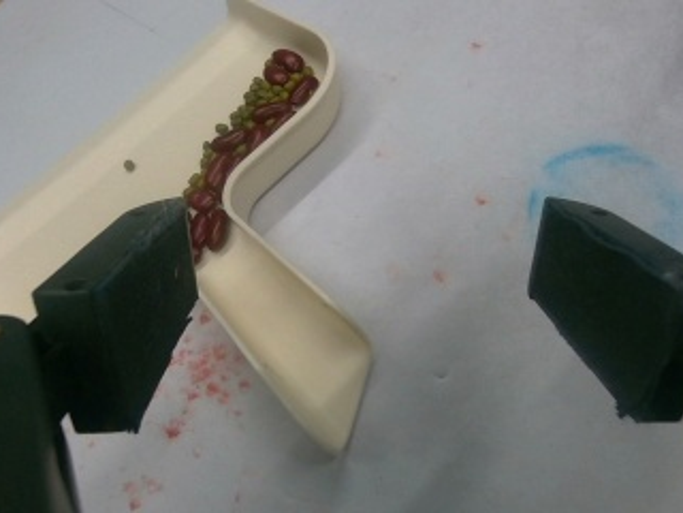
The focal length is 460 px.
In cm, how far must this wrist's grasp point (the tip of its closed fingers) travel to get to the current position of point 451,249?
4.8

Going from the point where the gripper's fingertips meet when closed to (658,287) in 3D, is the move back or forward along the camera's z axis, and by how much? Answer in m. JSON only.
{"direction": "back", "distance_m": 0.039}

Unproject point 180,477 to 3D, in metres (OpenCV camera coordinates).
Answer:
(-0.047, 0.064, 0.134)

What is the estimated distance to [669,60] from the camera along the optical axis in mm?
155

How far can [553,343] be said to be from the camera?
0.124 m

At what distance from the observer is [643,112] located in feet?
0.487

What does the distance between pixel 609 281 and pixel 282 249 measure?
0.106 metres

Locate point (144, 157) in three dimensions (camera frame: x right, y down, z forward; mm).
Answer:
(-87, -44, 204)

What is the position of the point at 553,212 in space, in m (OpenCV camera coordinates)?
(0.043, -0.009, 0.093)

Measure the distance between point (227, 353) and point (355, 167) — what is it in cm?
7.9

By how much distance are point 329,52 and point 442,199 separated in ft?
0.235

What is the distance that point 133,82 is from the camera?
23.2 centimetres

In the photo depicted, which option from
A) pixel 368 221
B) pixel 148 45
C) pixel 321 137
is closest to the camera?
pixel 368 221

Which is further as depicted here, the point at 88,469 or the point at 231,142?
the point at 231,142

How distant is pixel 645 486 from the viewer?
10.5 centimetres

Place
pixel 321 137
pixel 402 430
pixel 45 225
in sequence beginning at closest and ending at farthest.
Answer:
pixel 402 430
pixel 321 137
pixel 45 225

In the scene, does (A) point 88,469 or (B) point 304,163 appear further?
(B) point 304,163

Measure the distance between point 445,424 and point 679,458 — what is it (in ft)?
0.174

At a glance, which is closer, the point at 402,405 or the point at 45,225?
the point at 402,405

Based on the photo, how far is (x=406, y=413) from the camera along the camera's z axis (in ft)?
0.413

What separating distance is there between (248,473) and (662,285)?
0.111 metres

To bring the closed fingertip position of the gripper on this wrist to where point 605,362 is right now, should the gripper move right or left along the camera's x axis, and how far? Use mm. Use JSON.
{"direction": "right", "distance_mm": 42}

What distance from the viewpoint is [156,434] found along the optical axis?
142 mm

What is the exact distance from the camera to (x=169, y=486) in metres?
0.134

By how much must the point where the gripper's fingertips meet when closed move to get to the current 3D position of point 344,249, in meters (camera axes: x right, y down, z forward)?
(-0.003, 0.002, 0.047)

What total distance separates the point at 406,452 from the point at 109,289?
0.086m

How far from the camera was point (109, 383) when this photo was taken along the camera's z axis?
7.3 centimetres
